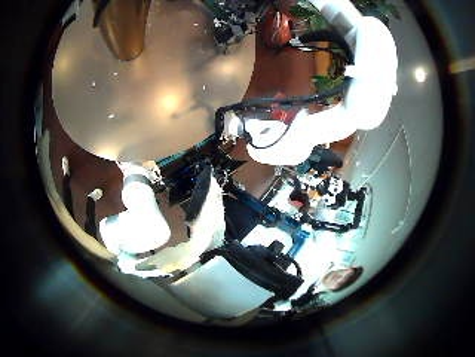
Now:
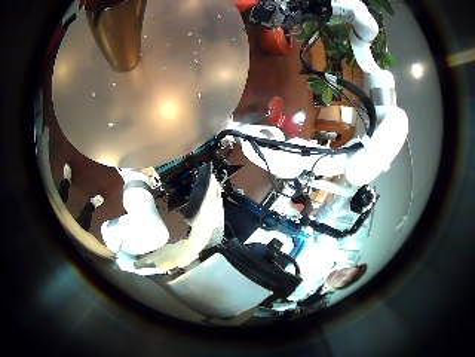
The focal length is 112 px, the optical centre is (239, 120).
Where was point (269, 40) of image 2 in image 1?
[274, 35]
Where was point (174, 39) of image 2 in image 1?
[179, 28]
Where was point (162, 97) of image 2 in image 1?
[165, 87]
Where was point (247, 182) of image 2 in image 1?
[247, 177]
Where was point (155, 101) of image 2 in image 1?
[157, 92]
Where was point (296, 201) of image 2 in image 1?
[294, 198]
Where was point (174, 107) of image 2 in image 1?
[177, 98]
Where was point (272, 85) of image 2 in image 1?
[275, 81]
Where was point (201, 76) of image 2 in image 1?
[205, 67]
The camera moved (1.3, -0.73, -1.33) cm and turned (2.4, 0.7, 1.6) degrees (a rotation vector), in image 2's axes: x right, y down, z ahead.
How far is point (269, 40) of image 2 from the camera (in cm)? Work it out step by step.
Match in image 1: (274, 35)
Lens distortion: too large to triangulate
Estimated depth ≈ 150.2 cm
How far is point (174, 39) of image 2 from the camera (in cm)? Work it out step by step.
Match in image 1: (179, 28)
Lens distortion: too large to triangulate
Estimated depth ≈ 29.7 cm
